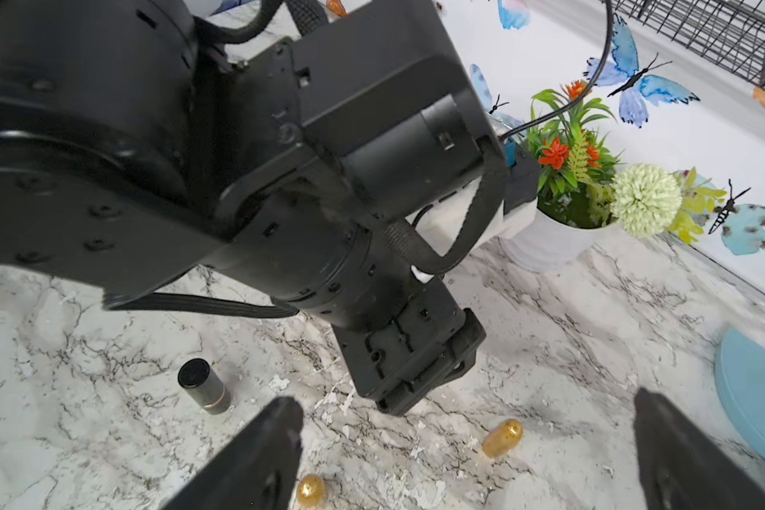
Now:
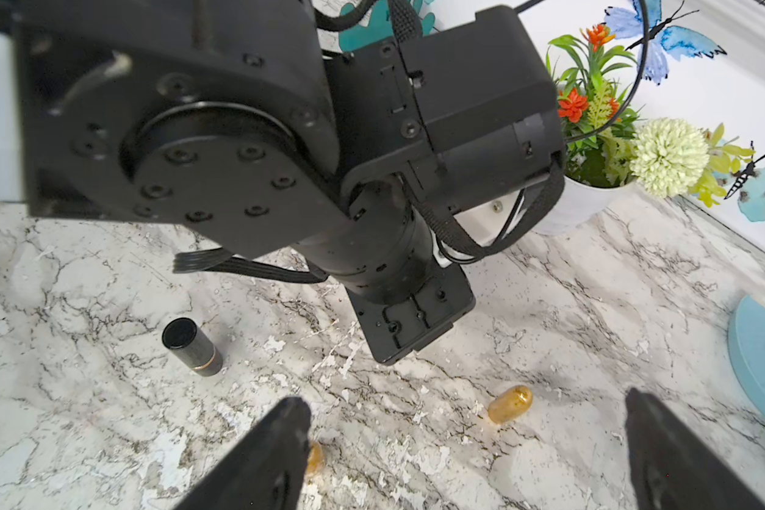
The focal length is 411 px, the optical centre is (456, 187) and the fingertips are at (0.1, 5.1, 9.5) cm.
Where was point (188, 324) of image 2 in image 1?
[202, 365]
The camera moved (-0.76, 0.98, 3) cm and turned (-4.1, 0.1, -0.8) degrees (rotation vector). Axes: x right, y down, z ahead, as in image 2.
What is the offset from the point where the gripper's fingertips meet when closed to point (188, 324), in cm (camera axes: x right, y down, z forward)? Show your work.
Same point in image 1: (202, 365)
Lens distortion: small, but non-square pixels can throw off triangulation
Depth by eye ≈ 26.6 cm
Right of the camera ≈ -17.4 cm
Down from the camera ≈ 8.3 cm
From the fingertips = (right, down, depth) - fingertips = (-17.4, 8.3, 26.6) - (0.1, 5.1, 9.5) = (-17.5, 3.2, 17.1) cm
If I closed now, would that point be between the fingertips? no
